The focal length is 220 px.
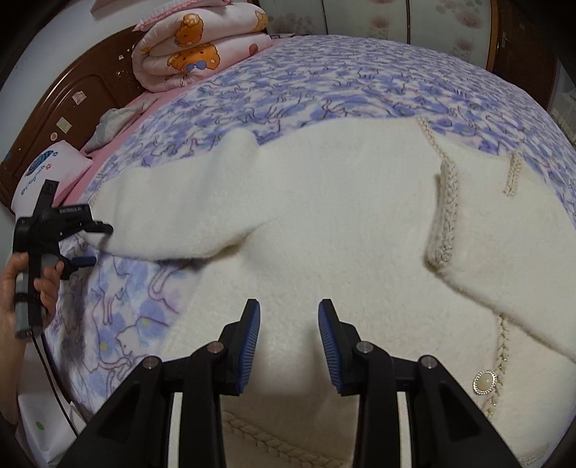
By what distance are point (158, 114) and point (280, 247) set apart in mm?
577

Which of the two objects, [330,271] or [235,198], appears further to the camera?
[235,198]

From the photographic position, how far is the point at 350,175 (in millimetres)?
221

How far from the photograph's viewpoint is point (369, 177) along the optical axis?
0.21 m

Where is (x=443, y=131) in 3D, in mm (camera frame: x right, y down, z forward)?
(252, -189, 256)

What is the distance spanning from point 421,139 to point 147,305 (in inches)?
15.47

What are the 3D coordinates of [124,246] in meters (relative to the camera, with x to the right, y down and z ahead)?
(-0.231, -0.002, 0.247)

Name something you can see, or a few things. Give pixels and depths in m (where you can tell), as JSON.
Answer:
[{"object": "folded pink bear-print quilt", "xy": [194, 47]}, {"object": "dark wooden headboard", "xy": [72, 97]}, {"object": "blue-and-white floral blanket", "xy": [360, 79], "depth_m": 0.389}, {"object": "white printed pillow", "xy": [50, 169]}]

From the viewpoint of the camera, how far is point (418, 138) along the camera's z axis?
23.6 centimetres

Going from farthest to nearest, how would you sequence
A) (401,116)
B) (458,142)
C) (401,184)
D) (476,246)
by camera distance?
(401,116) > (458,142) > (401,184) > (476,246)

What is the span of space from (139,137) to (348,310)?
60.4cm

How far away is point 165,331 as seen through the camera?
179 millimetres

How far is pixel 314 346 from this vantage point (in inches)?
5.99

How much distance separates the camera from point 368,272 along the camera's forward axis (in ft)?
0.56

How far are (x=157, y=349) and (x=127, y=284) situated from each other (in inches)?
4.05

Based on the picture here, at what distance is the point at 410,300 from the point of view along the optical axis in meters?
0.15

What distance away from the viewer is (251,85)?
0.45 metres

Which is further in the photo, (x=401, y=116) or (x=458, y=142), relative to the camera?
(x=401, y=116)
